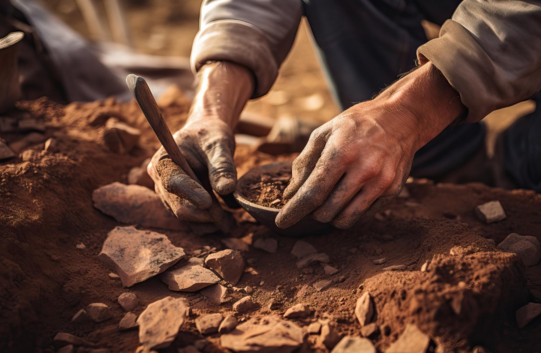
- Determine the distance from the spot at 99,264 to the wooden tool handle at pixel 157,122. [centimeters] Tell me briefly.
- Close to 15.3cm.
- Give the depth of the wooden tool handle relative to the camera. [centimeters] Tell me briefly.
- 46.6cm.
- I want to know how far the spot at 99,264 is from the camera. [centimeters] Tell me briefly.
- That's 49.1cm.
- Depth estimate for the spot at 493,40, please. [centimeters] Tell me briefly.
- It's about 48.6cm away.
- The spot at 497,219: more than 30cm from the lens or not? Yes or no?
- yes
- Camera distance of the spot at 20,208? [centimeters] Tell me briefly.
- 48.9cm or so.
